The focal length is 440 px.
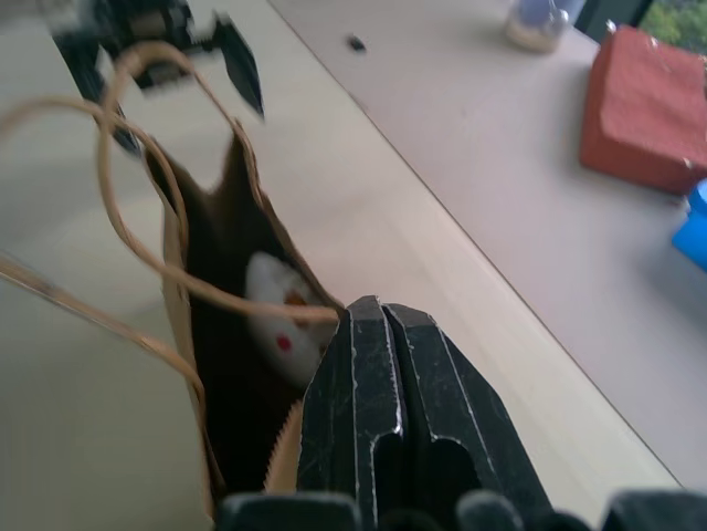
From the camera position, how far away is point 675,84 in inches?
18.59

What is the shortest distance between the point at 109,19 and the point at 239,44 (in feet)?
0.244

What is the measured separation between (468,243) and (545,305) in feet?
0.248

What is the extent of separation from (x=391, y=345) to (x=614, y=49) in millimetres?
569

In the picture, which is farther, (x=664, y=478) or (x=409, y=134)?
(x=409, y=134)

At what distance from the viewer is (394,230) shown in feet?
1.183

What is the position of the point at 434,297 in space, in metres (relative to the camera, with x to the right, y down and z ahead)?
(0.065, 0.024, 0.329)

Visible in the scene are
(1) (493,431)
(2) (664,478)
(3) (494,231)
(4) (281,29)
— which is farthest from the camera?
(4) (281,29)

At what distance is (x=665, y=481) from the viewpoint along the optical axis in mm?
266

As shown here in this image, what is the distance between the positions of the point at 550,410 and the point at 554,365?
34 mm

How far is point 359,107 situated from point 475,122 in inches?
4.69

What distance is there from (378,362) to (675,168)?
0.456 meters

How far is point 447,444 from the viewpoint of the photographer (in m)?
0.058

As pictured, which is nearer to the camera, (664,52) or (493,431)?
(493,431)

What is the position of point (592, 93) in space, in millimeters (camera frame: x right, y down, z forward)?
(266, -187, 470)

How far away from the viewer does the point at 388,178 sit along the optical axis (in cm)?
39.2

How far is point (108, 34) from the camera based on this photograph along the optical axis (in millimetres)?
248

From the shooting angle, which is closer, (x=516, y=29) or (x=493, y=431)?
(x=493, y=431)

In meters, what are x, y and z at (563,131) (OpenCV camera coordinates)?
(0.224, -0.139, 0.448)

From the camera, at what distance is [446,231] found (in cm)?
36.5

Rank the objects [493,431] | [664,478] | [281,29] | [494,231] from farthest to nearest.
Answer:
[281,29]
[494,231]
[664,478]
[493,431]

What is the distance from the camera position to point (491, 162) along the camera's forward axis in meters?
0.413

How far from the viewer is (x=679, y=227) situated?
38.9cm
